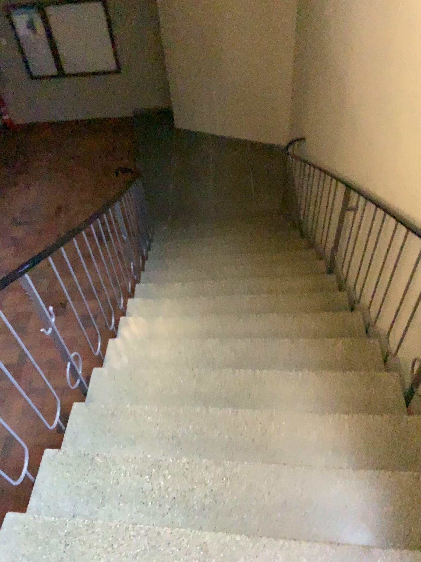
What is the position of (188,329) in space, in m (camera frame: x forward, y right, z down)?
(3.04, -0.14, 0.35)

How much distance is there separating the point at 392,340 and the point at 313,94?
3.02m

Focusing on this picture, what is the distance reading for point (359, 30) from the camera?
3.00m

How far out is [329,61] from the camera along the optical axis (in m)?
3.93

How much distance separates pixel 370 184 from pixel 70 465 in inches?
93.1

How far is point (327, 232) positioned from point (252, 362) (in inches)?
73.0

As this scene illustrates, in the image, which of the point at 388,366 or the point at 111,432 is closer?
the point at 111,432

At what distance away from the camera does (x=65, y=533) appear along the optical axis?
1.57 metres

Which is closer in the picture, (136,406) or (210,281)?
(136,406)

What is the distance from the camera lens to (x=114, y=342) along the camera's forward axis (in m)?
2.89

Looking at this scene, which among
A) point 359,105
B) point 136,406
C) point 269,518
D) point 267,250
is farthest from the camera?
point 267,250

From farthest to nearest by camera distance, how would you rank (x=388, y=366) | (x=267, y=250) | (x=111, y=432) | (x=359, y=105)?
(x=267, y=250), (x=359, y=105), (x=388, y=366), (x=111, y=432)

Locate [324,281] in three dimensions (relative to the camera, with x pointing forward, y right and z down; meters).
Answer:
(3.60, 0.89, 0.05)

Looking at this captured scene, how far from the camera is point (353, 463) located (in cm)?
184

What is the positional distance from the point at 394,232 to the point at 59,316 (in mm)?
1796

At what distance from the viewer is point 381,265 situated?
2781 mm

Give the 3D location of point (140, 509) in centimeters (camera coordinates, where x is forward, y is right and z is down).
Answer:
(170, -25, 85)

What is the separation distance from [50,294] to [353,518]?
1.51 meters

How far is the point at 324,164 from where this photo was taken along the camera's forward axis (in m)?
4.28

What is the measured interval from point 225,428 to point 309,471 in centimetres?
43

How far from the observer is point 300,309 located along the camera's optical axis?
317cm

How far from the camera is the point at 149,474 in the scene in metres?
1.85
